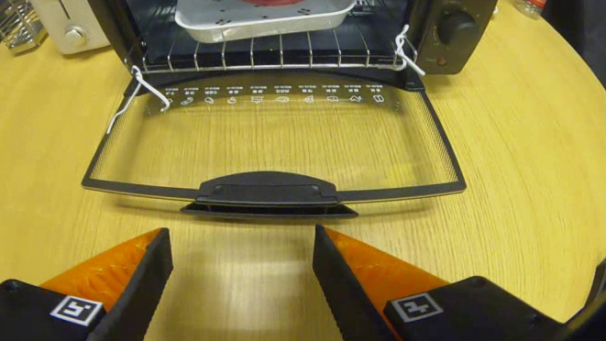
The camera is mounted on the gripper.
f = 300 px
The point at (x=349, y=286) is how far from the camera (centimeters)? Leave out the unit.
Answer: 10.7
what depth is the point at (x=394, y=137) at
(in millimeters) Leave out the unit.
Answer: 241
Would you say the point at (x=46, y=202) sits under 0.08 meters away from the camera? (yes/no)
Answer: No
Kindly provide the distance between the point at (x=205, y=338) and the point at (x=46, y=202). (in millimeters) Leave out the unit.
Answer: 191
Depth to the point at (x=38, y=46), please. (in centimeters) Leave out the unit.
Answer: 29.5
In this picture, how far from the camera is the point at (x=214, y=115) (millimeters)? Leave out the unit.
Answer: 244
